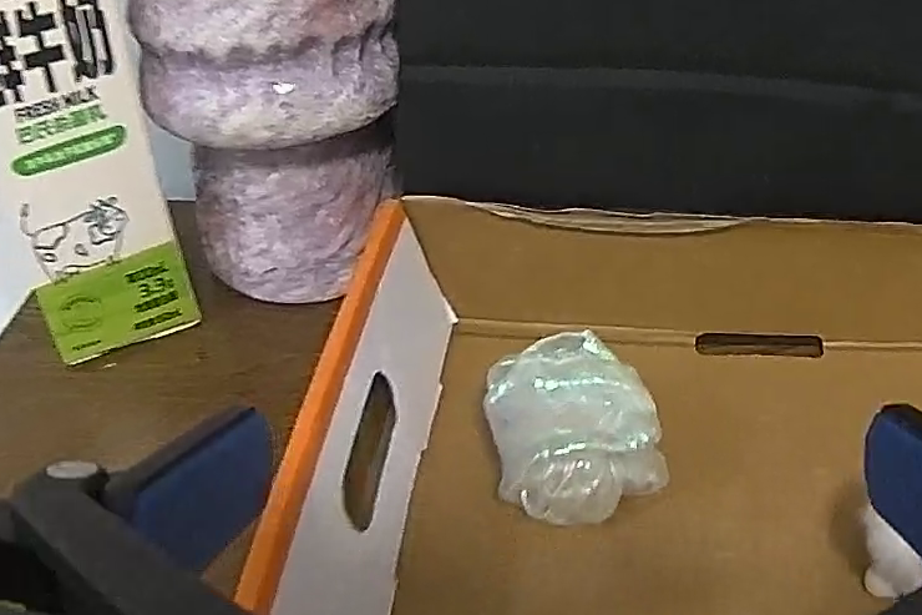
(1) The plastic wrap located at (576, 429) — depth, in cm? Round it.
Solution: 31 centimeters
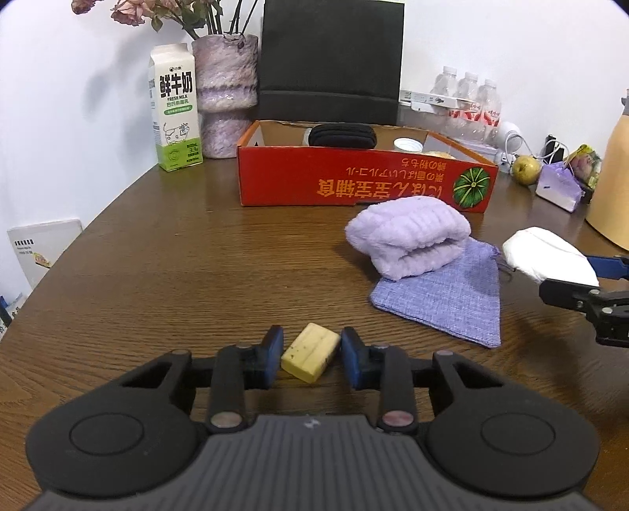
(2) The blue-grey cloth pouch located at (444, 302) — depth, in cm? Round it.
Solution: 20 centimeters
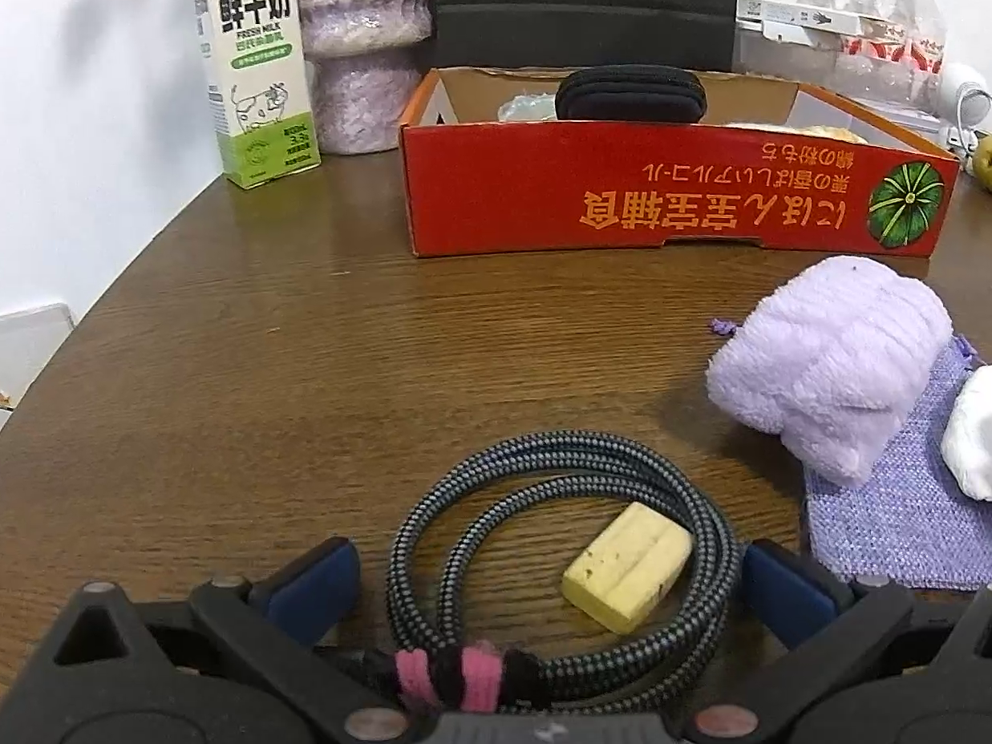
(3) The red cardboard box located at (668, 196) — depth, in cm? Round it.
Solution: 29 centimeters
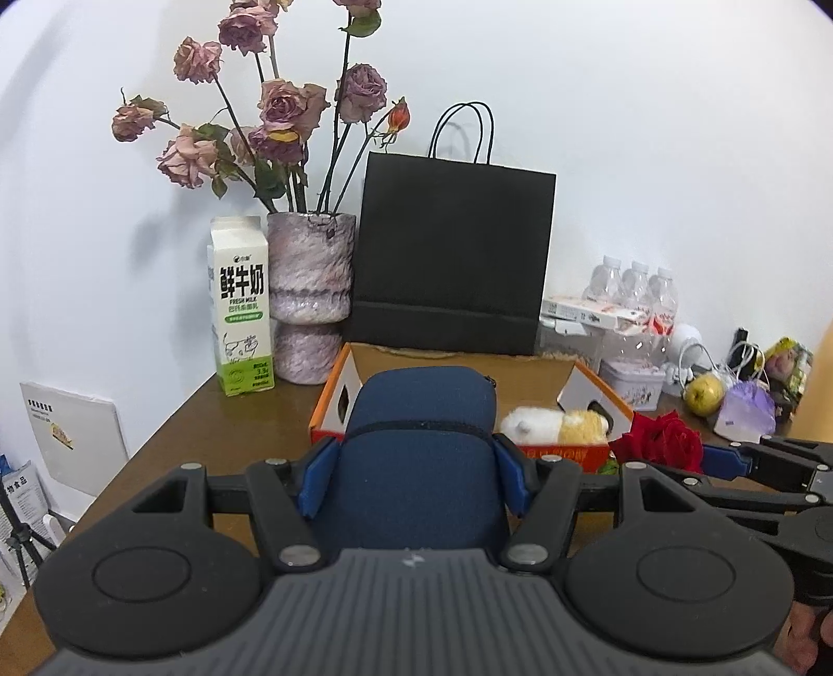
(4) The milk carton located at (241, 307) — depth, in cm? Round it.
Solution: 46 centimeters
